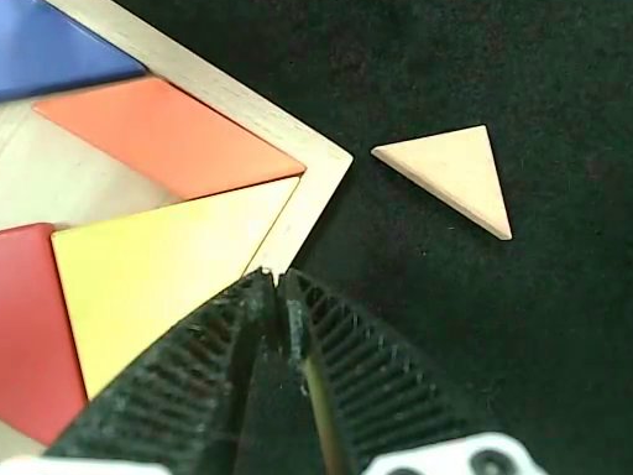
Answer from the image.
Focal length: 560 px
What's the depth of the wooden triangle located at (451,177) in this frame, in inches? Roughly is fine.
Roughly 7 in.
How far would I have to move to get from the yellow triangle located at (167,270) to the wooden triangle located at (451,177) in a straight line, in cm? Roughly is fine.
9 cm or so.
